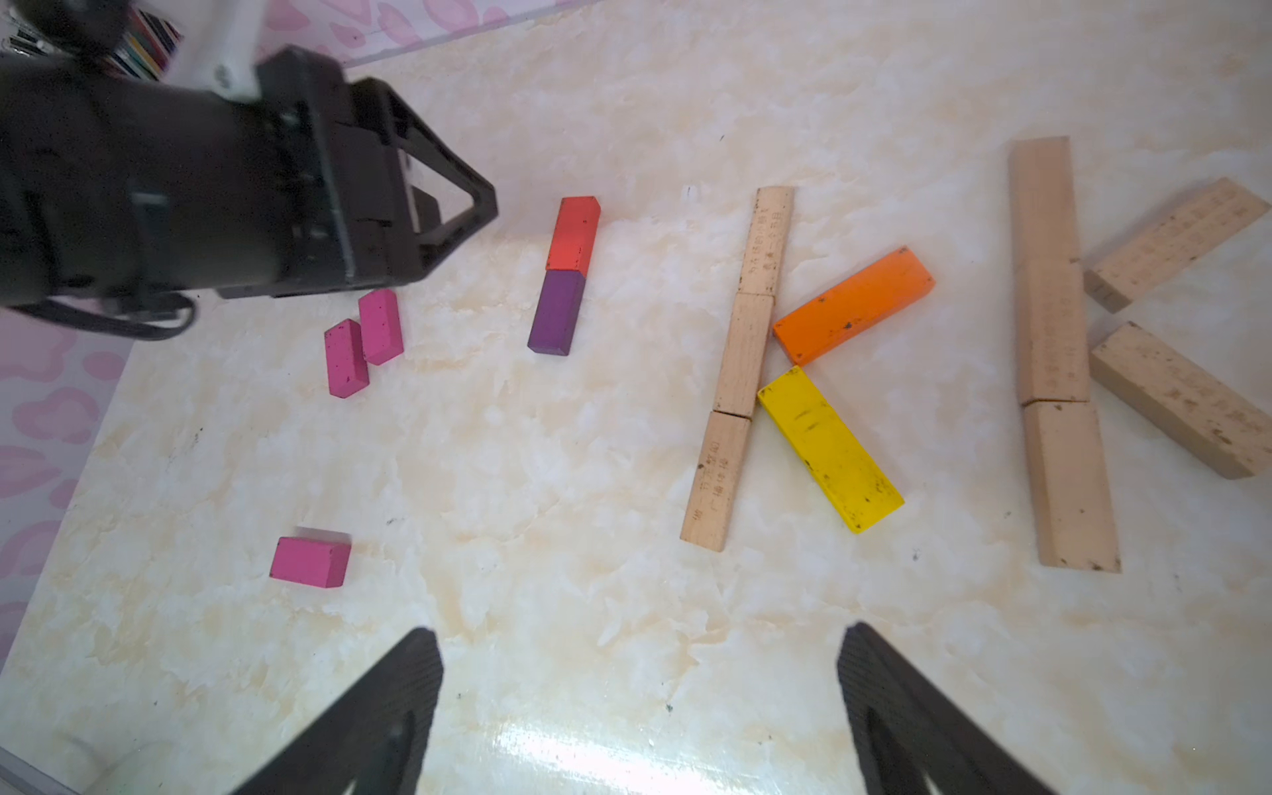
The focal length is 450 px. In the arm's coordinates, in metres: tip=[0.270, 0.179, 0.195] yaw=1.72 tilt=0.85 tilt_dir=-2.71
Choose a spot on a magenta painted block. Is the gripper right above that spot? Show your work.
Magenta painted block: at (346, 362)
Going straight down, the gripper lands at: (730, 602)
Gap right in the image ~ -0.309 m
Gap up in the image ~ 0.172 m
Image right, in the arm's axes = (cos(yaw), sin(yaw)) = (cos(1.72), sin(1.72)) = (-0.149, 0.989)
Image up, in the arm's axes = (-sin(yaw), cos(yaw)) = (-0.989, -0.149)
Move = gap right * image right + gap up * image up = -0.309 * (-0.149, 0.989) + 0.172 * (-0.989, -0.149) = (-0.124, -0.331) m
Target = tip + move = (0.270, 0.179) + (-0.124, -0.331) = (0.146, -0.152) m
Length of the move = sqrt((-0.124)**2 + (-0.331)**2) = 0.353 m
Lined up (within 0.02 m)? 0.353 >= 0.02, so no
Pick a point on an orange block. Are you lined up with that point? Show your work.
Orange block: at (894, 283)
Going straight down, the gripper lands at: (730, 602)
Gap right in the image ~ 0.110 m
Gap up in the image ~ 0.167 m
Image right, in the arm's axes = (cos(yaw), sin(yaw)) = (cos(1.72), sin(1.72)) = (-0.149, 0.989)
Image up, in the arm's axes = (-sin(yaw), cos(yaw)) = (-0.989, -0.149)
Move = gap right * image right + gap up * image up = 0.110 * (-0.149, 0.989) + 0.167 * (-0.989, -0.149) = (-0.182, 0.084) m
Target = tip + move = (0.270, 0.179) + (-0.182, 0.084) = (0.088, 0.263) m
Length of the move = sqrt((-0.182)**2 + 0.084**2) = 0.200 m
Lined up (within 0.02 m)? 0.200 >= 0.02, so no
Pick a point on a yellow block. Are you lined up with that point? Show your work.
Yellow block: at (863, 495)
Going straight down, the gripper lands at: (730, 602)
Gap right in the image ~ 0.077 m
Gap up in the image ~ 0.052 m
Image right, in the arm's axes = (cos(yaw), sin(yaw)) = (cos(1.72), sin(1.72)) = (-0.149, 0.989)
Image up, in the arm's axes = (-sin(yaw), cos(yaw)) = (-0.989, -0.149)
Move = gap right * image right + gap up * image up = 0.077 * (-0.149, 0.989) + 0.052 * (-0.989, -0.149) = (-0.063, 0.068) m
Target = tip + move = (0.270, 0.179) + (-0.063, 0.068) = (0.207, 0.247) m
Length of the move = sqrt((-0.063)**2 + 0.068**2) = 0.093 m
Lined up (within 0.02 m)? 0.093 >= 0.02, so no
